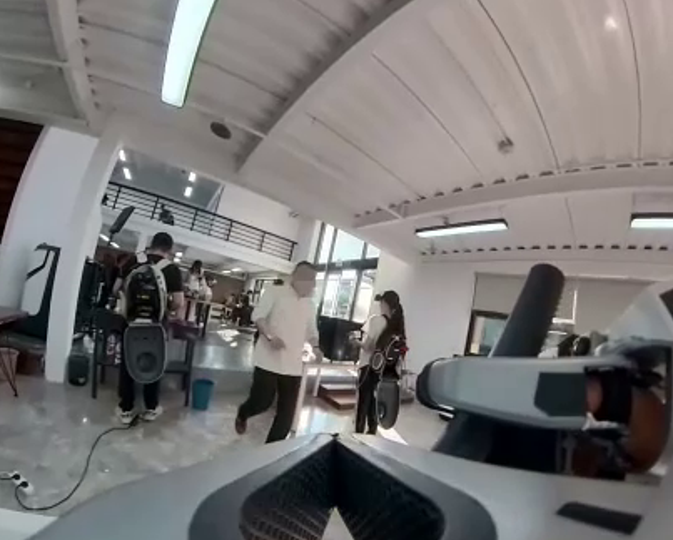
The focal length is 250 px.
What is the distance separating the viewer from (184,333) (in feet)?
7.076

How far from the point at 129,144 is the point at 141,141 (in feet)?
0.422

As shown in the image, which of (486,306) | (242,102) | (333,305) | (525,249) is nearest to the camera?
(242,102)

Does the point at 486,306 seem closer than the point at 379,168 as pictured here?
No

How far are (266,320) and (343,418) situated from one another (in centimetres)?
186.7

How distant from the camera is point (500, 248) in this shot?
3.717 metres

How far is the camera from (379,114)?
74.69 inches

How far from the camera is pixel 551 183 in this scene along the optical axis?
1.870 metres

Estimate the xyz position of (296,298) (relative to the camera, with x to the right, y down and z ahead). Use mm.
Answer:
(-290, 202, 1800)

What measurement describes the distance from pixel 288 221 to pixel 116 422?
480.3 centimetres

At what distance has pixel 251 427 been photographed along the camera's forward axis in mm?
2042

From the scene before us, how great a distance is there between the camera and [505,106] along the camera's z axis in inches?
57.09

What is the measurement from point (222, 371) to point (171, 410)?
2.796 ft

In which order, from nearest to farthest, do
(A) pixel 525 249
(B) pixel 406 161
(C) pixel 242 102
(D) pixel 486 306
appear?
(C) pixel 242 102 → (B) pixel 406 161 → (A) pixel 525 249 → (D) pixel 486 306

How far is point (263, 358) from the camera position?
1.686 meters

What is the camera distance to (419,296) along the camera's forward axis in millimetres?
4693

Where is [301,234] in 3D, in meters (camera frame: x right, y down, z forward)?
(-0.773, -0.788, 5.614)

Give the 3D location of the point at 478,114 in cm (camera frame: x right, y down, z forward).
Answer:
(101.4, -116.2, 161.0)

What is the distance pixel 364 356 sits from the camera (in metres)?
2.349

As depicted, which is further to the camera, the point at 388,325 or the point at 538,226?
the point at 538,226

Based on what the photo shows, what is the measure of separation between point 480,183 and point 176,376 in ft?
13.218

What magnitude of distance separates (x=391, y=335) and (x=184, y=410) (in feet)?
7.129

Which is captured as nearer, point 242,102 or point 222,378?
point 242,102
